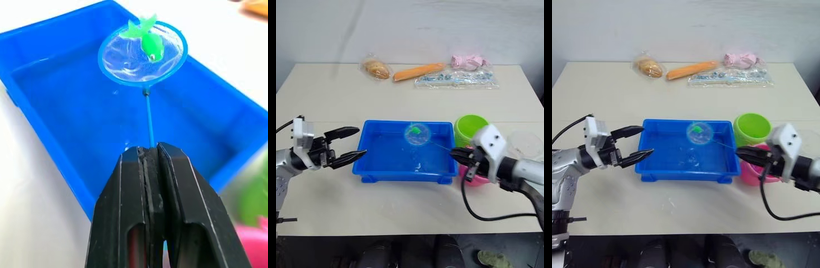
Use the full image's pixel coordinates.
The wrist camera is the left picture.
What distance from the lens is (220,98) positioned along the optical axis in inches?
9.10

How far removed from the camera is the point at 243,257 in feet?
0.171

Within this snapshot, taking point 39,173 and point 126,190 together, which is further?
point 39,173

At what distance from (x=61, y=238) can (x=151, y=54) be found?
7.13 inches

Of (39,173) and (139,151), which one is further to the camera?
(39,173)

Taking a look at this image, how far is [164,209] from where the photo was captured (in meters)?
0.061

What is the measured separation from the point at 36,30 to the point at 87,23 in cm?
6.9

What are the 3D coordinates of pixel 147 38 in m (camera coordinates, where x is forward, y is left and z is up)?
(0.177, -0.011, 0.078)

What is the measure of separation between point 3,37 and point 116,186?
0.910 feet

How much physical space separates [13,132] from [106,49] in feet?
0.521

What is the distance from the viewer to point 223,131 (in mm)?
243

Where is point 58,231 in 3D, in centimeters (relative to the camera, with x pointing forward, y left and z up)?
(20.3, 7.0, -9.0)

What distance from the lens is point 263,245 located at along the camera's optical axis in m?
0.134

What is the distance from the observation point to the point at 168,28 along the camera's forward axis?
0.186m

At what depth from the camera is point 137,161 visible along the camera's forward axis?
0.071 metres

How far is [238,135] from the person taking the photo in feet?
0.753

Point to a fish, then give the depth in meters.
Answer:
(149, 42), 0.177 meters

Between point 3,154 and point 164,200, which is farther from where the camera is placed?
point 3,154
